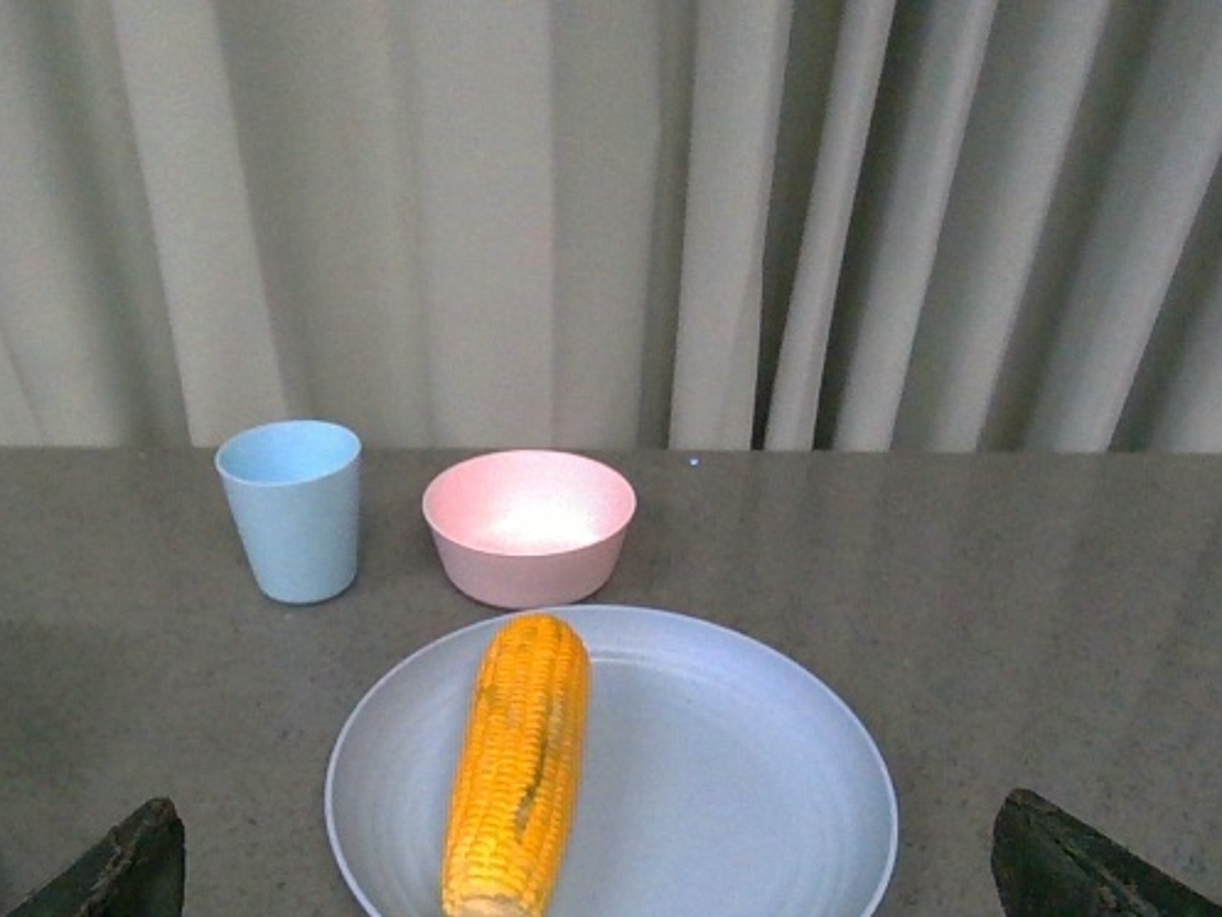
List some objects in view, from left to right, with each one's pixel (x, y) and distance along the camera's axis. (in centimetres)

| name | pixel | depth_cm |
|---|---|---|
| light blue cup | [291, 488] | 50.1 |
| pink bowl | [515, 529] | 60.9 |

